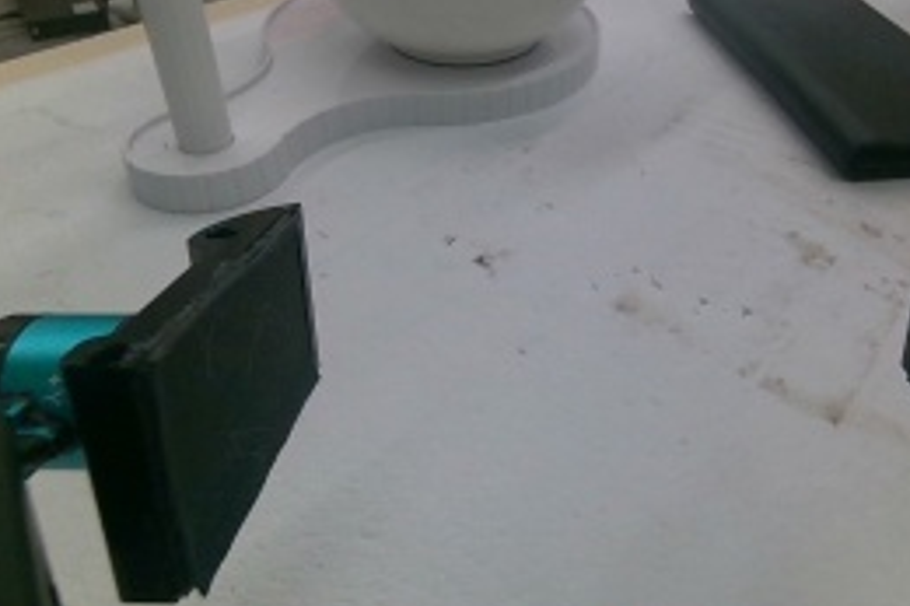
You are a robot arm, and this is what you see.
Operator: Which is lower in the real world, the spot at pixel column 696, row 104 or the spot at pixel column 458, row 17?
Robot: spot at pixel column 696, row 104
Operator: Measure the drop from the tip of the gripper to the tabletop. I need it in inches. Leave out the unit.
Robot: 3.5
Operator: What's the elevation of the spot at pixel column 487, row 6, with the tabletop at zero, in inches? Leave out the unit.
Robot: 2.0
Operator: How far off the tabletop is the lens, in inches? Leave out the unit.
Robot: 6.4
